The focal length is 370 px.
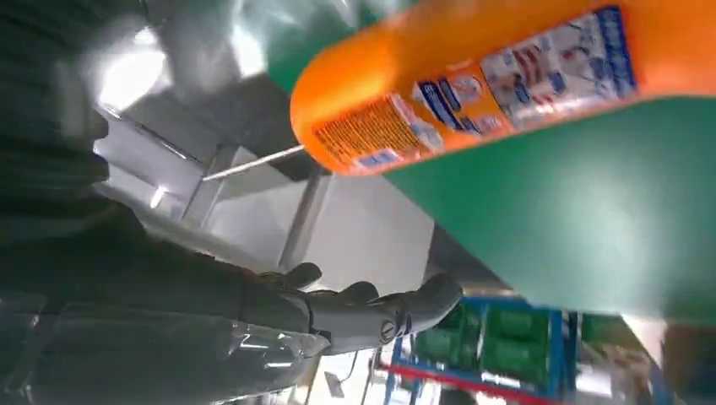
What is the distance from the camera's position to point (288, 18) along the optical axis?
0.221 m

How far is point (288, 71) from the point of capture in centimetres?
26.4

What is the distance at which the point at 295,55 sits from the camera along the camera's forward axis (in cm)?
24.8

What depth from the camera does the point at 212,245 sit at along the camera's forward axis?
84.3 cm

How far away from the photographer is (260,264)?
37.00 inches

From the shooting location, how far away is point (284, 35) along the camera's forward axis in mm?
234

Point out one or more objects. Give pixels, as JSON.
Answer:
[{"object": "bottle", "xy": [473, 84]}]

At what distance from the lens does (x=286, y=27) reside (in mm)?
228
